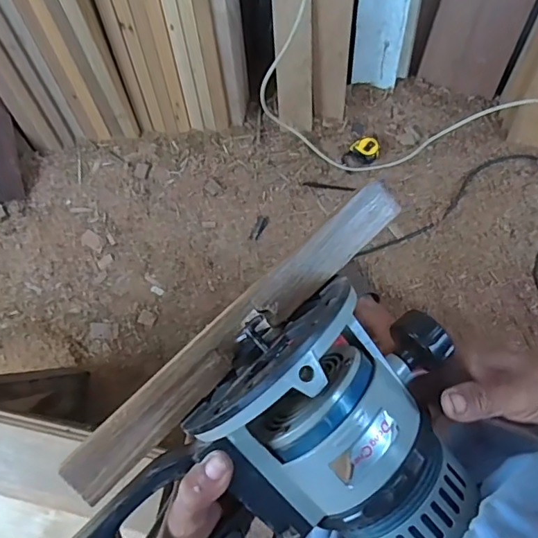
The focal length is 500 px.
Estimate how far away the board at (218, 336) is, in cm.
36.5
